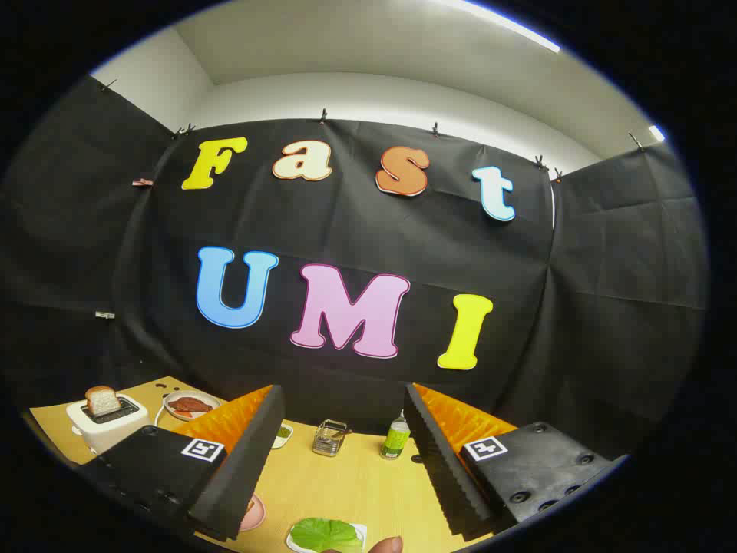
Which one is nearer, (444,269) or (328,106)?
(444,269)

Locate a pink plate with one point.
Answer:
(254, 513)

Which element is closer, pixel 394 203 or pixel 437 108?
pixel 394 203

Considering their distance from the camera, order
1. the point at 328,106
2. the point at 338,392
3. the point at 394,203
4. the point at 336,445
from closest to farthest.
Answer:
the point at 336,445 → the point at 338,392 → the point at 394,203 → the point at 328,106

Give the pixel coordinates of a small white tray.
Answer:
[359,530]

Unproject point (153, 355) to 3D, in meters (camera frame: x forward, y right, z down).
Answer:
(0.721, -0.910, 0.380)

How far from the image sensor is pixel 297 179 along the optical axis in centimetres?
82.3

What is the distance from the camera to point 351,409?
726mm

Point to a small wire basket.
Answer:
(329, 438)

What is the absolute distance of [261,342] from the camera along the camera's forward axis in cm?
74.5

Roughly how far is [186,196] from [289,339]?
0.816m

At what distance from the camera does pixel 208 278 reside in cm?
76.7

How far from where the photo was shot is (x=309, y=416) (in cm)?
71.7

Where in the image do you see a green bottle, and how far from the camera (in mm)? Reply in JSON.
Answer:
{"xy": [396, 438], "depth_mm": 518}

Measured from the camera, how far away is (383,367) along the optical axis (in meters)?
0.748

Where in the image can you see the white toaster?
[105, 425]

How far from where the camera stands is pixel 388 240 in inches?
31.49

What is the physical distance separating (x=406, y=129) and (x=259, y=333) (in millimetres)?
1066

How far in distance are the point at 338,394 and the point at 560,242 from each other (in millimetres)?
1048

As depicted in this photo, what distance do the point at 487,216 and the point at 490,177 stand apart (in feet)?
0.680

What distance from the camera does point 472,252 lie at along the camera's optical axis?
2.642 feet

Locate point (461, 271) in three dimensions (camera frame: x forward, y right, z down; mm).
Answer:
(796, 310, -21)

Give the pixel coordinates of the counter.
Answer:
[342, 485]
